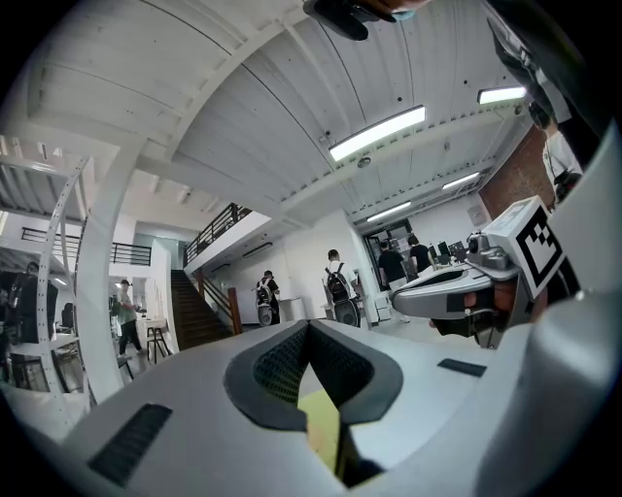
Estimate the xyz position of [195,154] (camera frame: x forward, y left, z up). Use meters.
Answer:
(1.296, 1.332, 1.106)

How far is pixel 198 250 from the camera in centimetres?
463.2

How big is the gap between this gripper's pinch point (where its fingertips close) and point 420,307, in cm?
9.9

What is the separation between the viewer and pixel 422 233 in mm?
4520

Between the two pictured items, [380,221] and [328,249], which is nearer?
[328,249]

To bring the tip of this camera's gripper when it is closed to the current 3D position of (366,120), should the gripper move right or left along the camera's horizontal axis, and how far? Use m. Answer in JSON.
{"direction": "right", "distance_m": 0.711}

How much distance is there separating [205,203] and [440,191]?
30.402 feet

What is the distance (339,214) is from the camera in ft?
11.359

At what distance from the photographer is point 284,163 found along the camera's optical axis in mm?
1873

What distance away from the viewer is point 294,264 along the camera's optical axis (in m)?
3.873

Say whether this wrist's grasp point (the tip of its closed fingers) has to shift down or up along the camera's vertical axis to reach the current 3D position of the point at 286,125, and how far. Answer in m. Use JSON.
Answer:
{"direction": "up", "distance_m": 1.420}

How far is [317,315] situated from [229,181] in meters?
3.363

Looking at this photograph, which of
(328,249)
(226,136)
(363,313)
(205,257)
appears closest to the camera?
(226,136)

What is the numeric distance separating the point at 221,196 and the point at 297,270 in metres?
2.576

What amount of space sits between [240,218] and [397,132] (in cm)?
370.3

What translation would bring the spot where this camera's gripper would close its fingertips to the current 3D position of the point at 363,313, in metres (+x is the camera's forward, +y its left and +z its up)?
(2.581, -1.091, -1.246)

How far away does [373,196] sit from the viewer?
3338mm

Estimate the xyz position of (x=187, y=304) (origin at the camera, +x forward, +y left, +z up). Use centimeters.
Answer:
(325.7, 340.6, -157.3)

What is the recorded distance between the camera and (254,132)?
4.318 ft

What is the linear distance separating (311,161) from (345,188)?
1.105m

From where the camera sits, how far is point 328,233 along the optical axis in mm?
3552

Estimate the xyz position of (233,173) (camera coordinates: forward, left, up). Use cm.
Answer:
(177.1, 104.0, 104.2)

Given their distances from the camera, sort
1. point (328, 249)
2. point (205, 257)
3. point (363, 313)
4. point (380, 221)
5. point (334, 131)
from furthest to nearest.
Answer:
point (380, 221) → point (205, 257) → point (328, 249) → point (363, 313) → point (334, 131)

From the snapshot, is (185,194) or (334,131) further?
(185,194)

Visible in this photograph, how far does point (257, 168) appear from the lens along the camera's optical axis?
1.823 meters

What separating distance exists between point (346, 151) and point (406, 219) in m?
4.673

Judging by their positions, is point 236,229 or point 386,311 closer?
point 386,311
